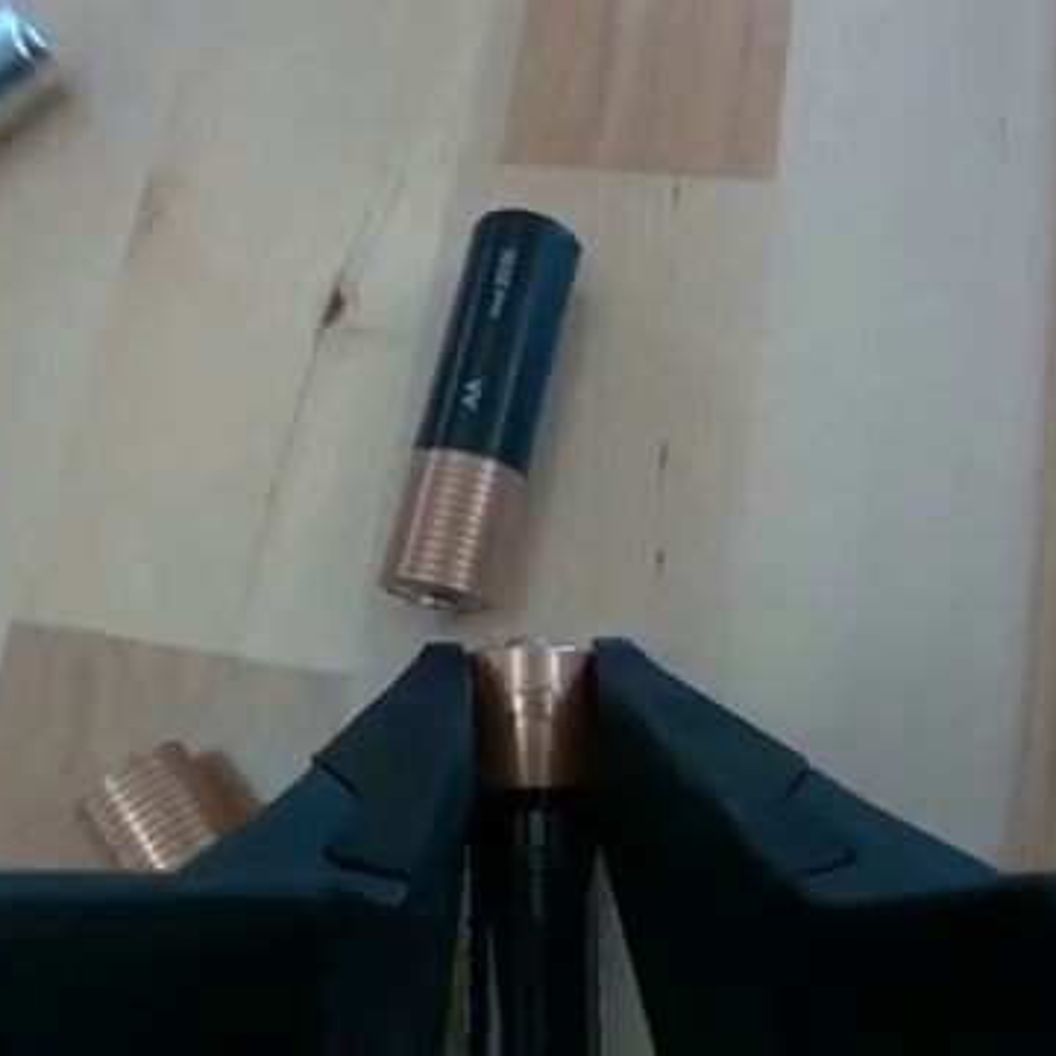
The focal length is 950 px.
Query: Any idea how wide the copper-tipped battery at (464, 494) is?
Result: about 1.2cm
Query: Let me know the length of the copper-tipped battery at (464, 494).
Result: about 4.4cm
